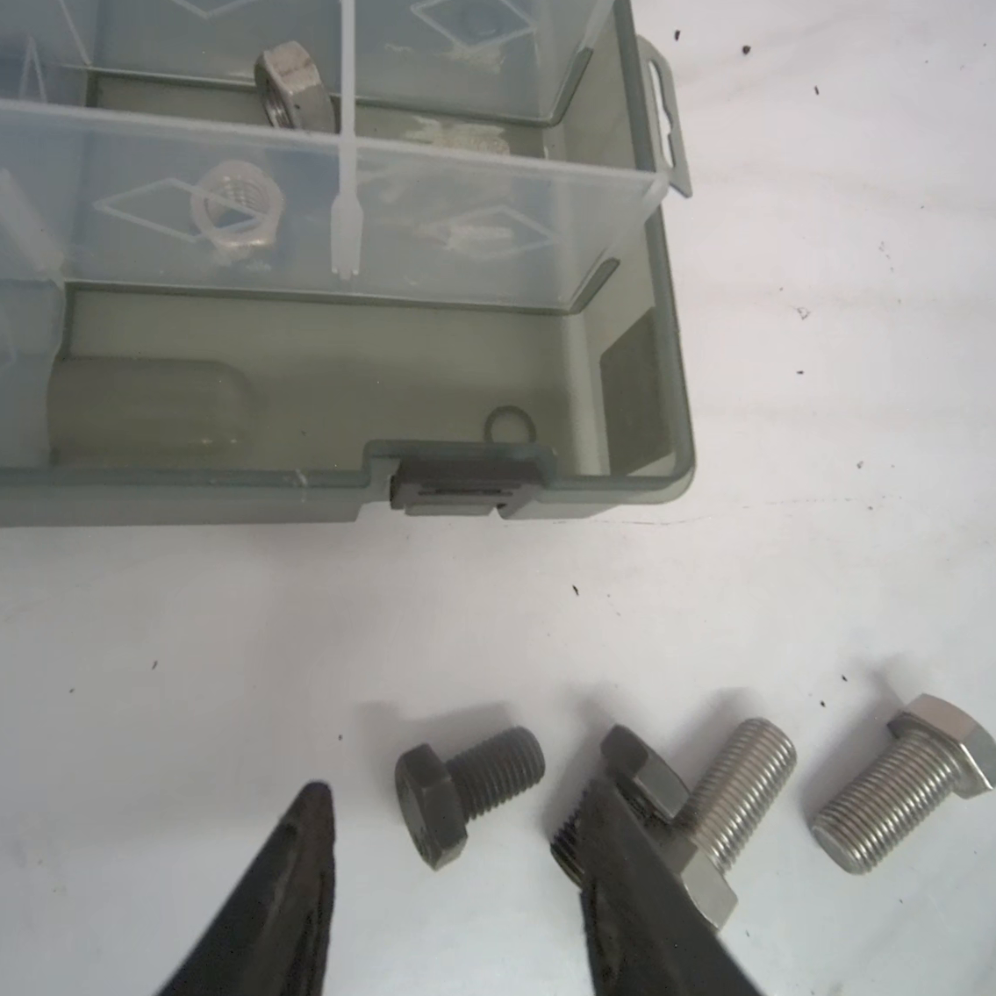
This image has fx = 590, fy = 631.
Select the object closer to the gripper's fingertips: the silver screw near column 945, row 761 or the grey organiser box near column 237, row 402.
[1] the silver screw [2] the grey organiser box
[2] the grey organiser box
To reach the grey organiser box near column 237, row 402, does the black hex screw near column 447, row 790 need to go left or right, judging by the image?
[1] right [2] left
[2] left
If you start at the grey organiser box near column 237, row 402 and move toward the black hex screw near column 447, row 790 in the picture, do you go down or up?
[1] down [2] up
[1] down
